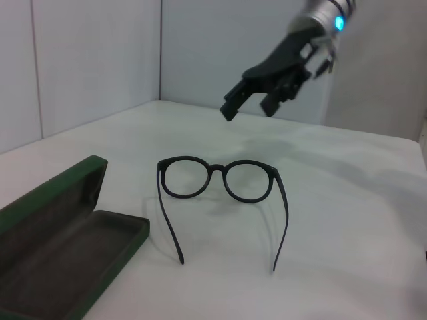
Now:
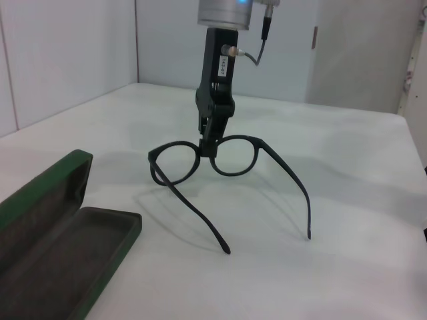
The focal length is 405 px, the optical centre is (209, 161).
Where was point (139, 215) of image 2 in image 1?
[148, 220]
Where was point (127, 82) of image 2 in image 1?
[149, 99]
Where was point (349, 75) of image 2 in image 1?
[371, 101]
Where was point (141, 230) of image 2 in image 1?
[148, 234]
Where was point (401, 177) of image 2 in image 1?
[409, 200]
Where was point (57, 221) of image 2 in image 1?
[71, 220]
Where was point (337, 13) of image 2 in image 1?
[360, 40]
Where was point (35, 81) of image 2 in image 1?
[62, 94]
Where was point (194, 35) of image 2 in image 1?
[215, 56]
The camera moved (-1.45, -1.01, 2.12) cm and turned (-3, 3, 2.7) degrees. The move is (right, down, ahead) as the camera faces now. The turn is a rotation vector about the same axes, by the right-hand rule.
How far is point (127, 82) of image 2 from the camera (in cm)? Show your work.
In image 1: (149, 99)
Lens distortion: small
Without the rotation = (149, 99) rotated by (3, -3, -2.7) degrees = (123, 80)
Shift in x = 123 - 127 = -4 px, too small to triangulate
Depth by eye: about 93.0 cm
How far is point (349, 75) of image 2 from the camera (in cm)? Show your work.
In image 1: (371, 101)
Lens distortion: small
Without the rotation = (371, 101) rotated by (3, -3, -2.7) degrees = (345, 73)
Shift in x = 345 - 349 = -4 px, too small to triangulate
Depth by eye: about 177.6 cm
